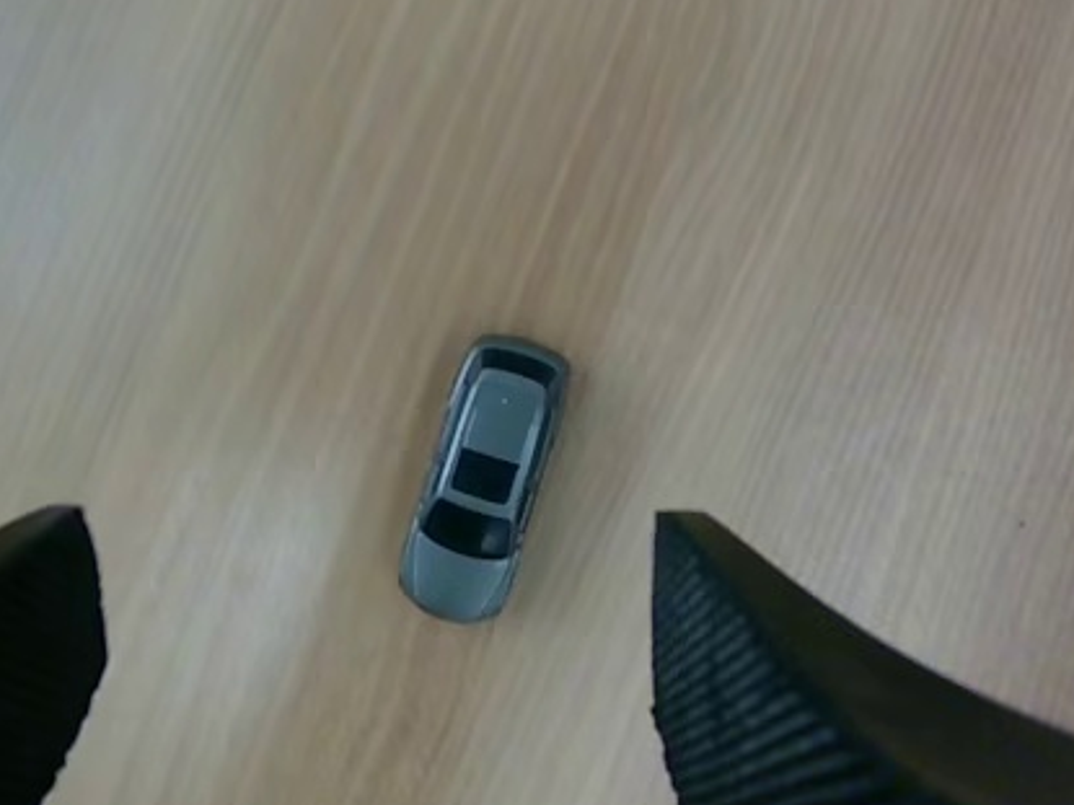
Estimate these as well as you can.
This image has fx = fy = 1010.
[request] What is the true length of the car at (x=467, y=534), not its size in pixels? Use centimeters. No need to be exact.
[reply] 7
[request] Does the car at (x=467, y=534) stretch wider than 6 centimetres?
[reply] no
